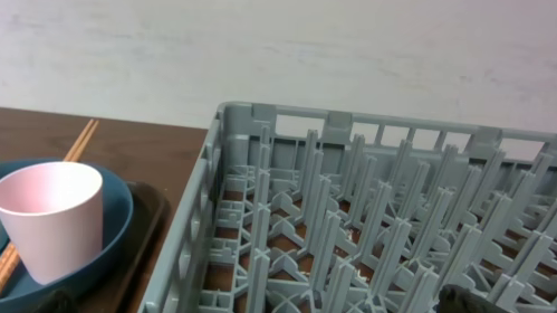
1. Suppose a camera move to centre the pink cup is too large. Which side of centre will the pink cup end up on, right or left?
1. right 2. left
1
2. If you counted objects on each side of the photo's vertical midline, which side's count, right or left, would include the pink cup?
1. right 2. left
2
